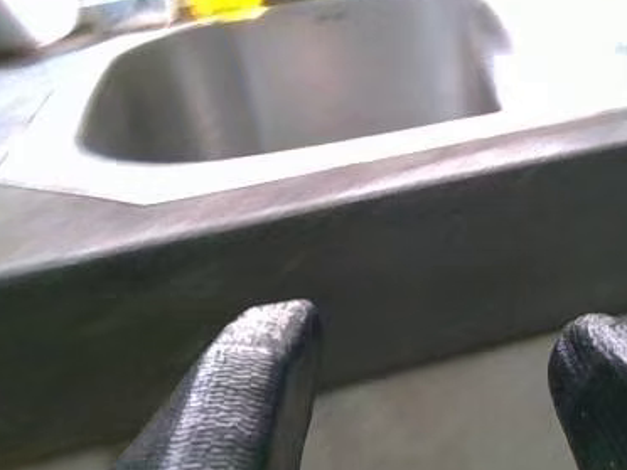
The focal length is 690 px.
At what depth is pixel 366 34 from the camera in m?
0.703

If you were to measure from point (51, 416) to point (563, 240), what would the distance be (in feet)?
0.642

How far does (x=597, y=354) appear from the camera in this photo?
0.082 meters

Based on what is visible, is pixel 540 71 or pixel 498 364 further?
pixel 540 71

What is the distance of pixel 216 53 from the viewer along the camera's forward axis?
0.664m

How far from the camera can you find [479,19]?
0.692 m

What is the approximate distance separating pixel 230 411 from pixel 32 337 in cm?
18.7

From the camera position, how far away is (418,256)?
244mm

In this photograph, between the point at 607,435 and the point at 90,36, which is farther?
the point at 90,36

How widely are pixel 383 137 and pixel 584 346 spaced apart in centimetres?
20.5

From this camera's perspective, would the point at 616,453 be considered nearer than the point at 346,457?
Yes

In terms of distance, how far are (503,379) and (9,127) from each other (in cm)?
29.5

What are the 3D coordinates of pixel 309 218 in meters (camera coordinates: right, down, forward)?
(-0.001, -0.005, 0.231)

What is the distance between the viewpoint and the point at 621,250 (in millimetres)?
258

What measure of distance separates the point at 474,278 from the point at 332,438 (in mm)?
99

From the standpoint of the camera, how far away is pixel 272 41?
0.687 meters

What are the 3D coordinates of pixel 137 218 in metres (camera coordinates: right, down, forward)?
(-0.060, -0.006, 0.246)

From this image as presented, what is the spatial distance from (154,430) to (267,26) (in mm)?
653

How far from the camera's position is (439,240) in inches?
9.52

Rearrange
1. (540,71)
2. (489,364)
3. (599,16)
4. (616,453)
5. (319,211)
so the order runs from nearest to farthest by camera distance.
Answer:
(616,453) → (319,211) → (489,364) → (599,16) → (540,71)

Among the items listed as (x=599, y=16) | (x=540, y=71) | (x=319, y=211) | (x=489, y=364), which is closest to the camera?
(x=319, y=211)

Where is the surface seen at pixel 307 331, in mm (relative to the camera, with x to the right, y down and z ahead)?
(-1, 12, 89)

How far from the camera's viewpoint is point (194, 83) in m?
0.649
